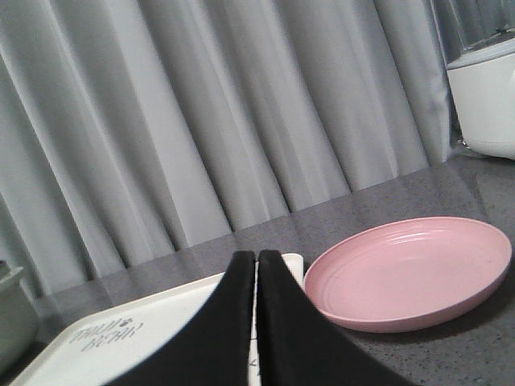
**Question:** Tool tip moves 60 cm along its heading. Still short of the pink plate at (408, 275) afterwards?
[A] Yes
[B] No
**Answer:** [B] No

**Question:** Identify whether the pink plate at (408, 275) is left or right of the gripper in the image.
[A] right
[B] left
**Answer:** [A] right

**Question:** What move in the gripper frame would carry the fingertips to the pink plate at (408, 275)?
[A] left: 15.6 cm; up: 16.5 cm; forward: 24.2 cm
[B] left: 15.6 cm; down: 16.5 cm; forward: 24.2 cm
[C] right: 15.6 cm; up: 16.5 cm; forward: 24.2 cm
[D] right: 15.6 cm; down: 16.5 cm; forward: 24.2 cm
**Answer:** [D] right: 15.6 cm; down: 16.5 cm; forward: 24.2 cm

